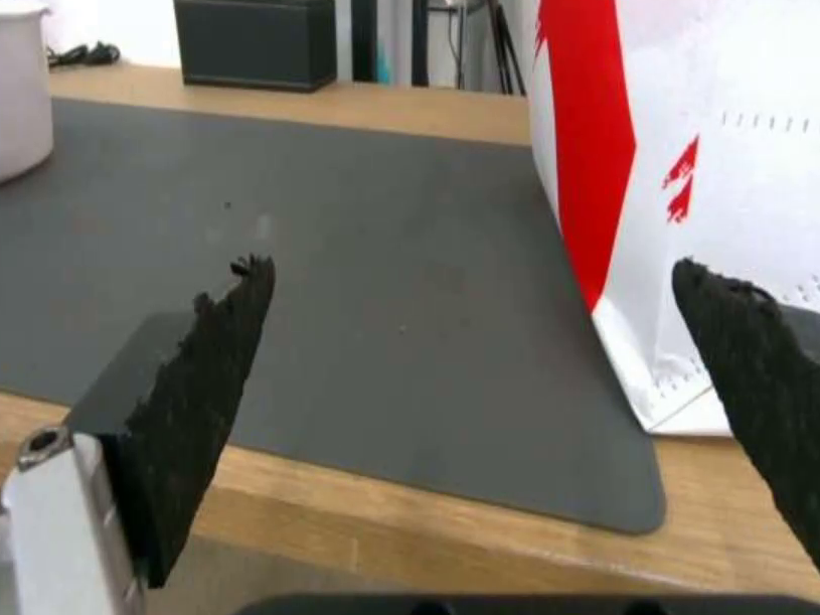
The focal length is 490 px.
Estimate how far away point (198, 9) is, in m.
0.70
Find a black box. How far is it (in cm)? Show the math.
Pixel: (239, 39)
Opposite edges: (178, 38), (335, 45)
Size in pixels = √((335 − 178)² + (45 − 38)²) = 157 px
Physical size ≈ 22.8 cm
Distance = focal length × physical size ÷ size in pixels = 490 × 22.8 ÷ 157 = 71.2 cm
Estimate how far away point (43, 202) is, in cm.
37.8
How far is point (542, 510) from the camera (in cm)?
18.8
